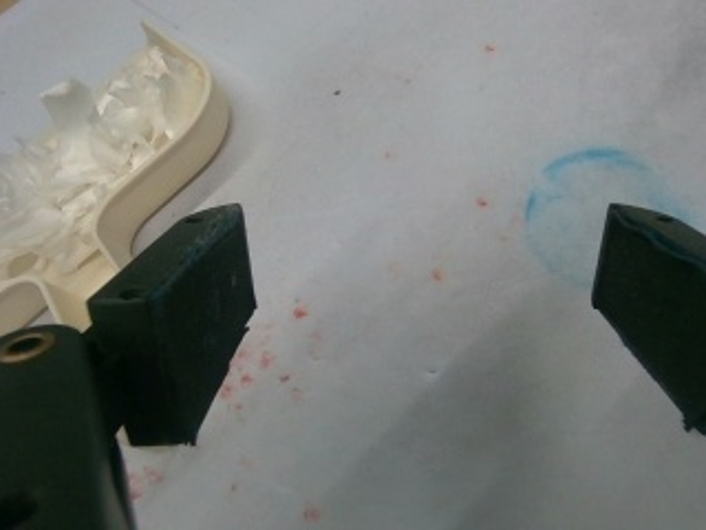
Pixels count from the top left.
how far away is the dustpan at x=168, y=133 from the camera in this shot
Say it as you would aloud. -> twenty centimetres
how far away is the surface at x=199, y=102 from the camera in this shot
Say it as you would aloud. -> twenty centimetres
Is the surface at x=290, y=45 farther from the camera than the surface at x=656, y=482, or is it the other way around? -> the surface at x=290, y=45
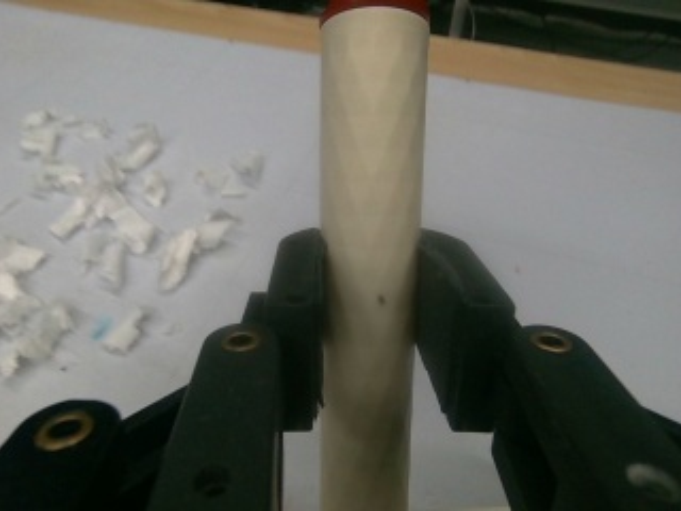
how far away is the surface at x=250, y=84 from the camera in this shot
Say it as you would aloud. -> thirty-five centimetres
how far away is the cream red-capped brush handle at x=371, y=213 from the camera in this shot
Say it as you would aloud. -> nine centimetres
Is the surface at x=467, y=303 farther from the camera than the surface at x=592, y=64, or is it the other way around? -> the surface at x=592, y=64
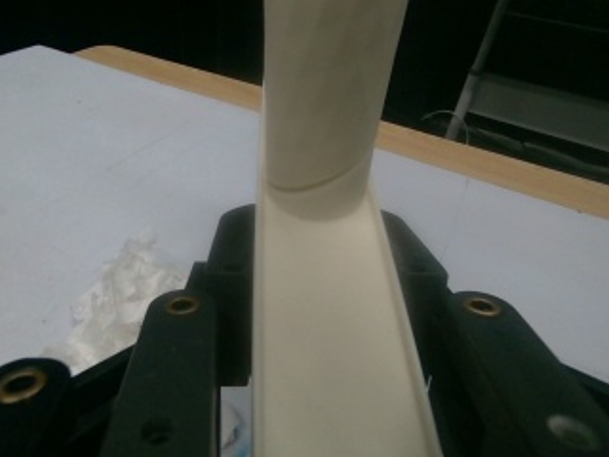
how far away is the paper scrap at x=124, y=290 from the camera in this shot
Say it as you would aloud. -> twenty-one centimetres
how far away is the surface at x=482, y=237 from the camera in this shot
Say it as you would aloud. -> twenty-nine centimetres
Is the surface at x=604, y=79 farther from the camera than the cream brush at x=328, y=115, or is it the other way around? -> the surface at x=604, y=79
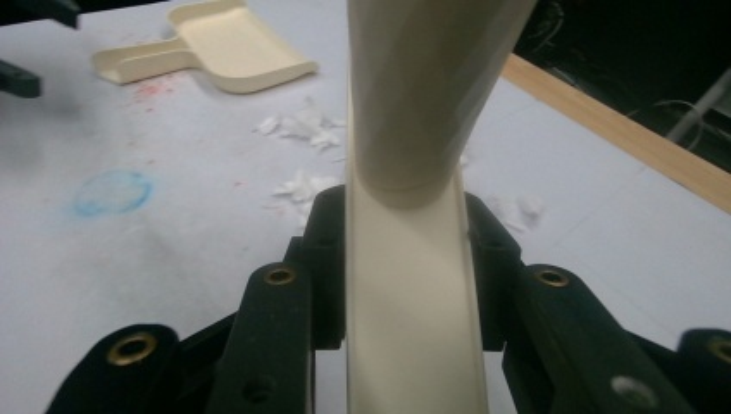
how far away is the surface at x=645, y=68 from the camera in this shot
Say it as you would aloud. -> one hundred forty-three centimetres
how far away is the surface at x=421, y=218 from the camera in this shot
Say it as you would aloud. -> nine centimetres
